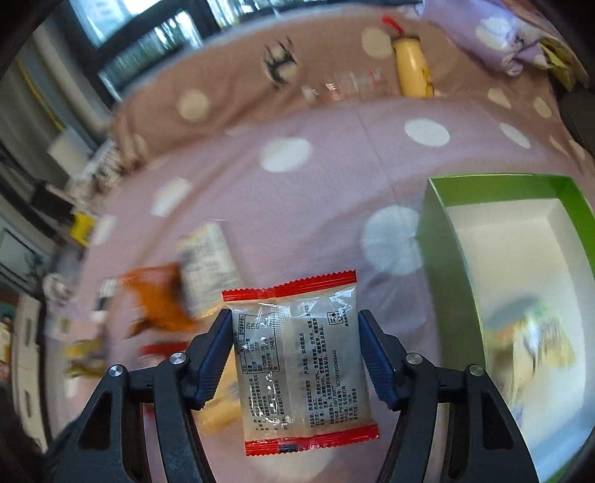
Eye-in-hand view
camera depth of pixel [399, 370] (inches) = 2.7
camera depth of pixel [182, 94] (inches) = 14.2
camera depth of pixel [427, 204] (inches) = 5.9
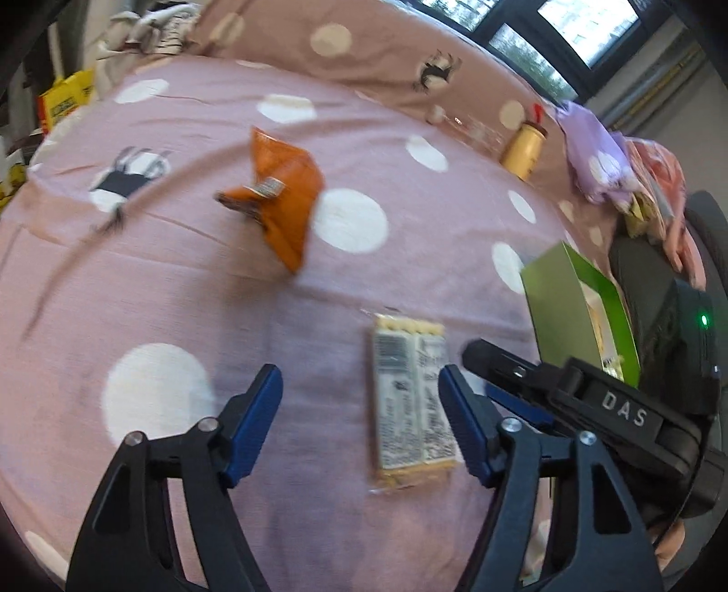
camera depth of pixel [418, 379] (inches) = 6.5
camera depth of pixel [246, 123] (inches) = 8.8
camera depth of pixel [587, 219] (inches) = 24.3
